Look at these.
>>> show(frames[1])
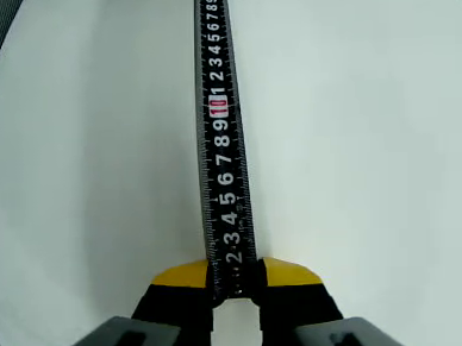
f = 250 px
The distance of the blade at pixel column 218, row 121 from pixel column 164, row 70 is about 2.3 in.
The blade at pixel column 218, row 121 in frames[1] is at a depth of 5.1 in.
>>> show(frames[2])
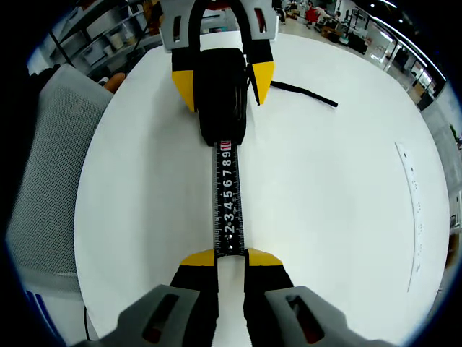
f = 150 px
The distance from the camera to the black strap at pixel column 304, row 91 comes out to 7.2 in.
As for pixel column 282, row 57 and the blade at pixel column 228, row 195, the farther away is pixel column 282, row 57.
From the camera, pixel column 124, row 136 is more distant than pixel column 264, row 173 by 1.2 in.
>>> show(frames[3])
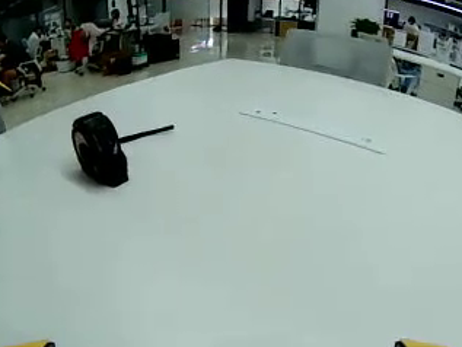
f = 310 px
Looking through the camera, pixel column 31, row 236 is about 11.7 in away.
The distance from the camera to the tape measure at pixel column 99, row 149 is 14.8 in.
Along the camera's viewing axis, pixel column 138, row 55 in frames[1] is 6.1 in out.
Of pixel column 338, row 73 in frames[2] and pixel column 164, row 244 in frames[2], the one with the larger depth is pixel column 338, row 73 in frames[2].
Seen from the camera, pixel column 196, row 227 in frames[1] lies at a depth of 5.3 in.
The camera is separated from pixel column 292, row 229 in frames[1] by 5.2 in.
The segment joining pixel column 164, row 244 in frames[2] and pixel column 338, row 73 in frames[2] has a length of 17.2 in.
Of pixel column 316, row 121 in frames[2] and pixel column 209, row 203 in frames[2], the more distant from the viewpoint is pixel column 316, row 121 in frames[2].
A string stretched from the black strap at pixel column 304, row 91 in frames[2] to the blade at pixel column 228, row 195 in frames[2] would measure 7.4 in.
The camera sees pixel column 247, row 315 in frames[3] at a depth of 9.0 in.
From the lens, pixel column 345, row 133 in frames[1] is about 5.4 in away.
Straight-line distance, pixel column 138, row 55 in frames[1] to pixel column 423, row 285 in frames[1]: 10.0 in.
